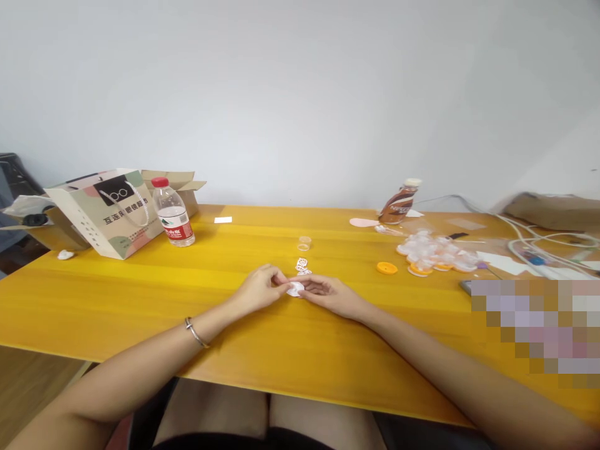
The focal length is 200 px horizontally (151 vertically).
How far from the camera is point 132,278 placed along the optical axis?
328 millimetres

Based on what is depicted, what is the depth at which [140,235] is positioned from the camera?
1.324 ft

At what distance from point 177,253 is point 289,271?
27.7cm

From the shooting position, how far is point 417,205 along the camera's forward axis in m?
0.933

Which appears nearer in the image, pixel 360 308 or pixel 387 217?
pixel 360 308

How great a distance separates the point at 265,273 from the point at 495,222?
29.44 inches

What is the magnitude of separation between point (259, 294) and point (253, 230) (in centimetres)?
30.3

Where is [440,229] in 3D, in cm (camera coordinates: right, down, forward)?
(36.6, 1.5, 66.5)

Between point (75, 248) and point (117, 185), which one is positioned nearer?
point (117, 185)

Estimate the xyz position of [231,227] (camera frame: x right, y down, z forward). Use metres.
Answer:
(-0.201, 0.008, 0.554)

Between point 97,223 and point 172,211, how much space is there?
145mm

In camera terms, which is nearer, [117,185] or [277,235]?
[117,185]

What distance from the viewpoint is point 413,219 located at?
70.6 cm

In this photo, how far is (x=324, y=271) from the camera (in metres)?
0.441

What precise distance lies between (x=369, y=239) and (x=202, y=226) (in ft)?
1.528

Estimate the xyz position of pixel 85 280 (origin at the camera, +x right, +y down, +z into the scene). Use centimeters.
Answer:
(-41.7, 14.9, 29.1)

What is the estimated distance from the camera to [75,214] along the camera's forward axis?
0.279 metres

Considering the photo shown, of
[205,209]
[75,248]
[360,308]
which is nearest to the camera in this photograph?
[360,308]

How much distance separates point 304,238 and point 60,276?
537 mm

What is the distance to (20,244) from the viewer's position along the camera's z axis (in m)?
0.908

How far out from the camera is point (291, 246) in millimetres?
513

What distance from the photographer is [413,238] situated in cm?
53.3

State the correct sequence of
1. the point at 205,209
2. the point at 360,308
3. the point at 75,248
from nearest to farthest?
the point at 360,308, the point at 75,248, the point at 205,209
